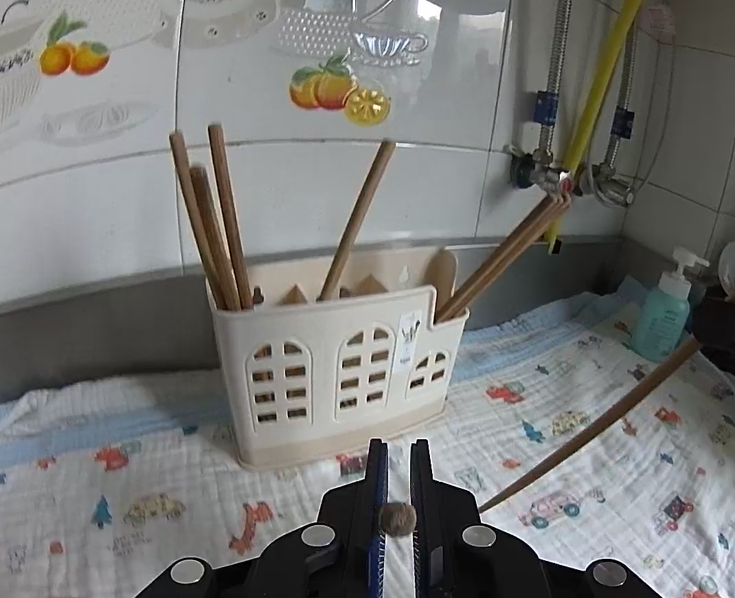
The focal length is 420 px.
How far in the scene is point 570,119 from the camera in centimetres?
47.3

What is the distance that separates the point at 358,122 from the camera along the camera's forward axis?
37.9cm

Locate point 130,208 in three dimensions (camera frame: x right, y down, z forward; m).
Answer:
(-0.207, -0.083, 0.323)

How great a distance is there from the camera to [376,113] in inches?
14.99

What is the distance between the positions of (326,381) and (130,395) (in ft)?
0.645

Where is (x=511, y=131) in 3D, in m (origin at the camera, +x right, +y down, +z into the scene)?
(0.164, -0.200, 0.450)

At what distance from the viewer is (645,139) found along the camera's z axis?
54.8 cm

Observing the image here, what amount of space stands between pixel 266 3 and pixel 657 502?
0.547 meters

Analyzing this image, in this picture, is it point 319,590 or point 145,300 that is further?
point 145,300

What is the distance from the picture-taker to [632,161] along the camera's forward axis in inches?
22.01

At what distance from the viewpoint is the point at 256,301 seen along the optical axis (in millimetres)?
303

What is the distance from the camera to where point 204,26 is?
280mm

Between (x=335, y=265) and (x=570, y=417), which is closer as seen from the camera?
(x=335, y=265)

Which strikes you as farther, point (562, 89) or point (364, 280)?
point (562, 89)

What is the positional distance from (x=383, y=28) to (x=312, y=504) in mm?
412

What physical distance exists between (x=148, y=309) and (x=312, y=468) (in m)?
0.199

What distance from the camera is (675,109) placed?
0.482m
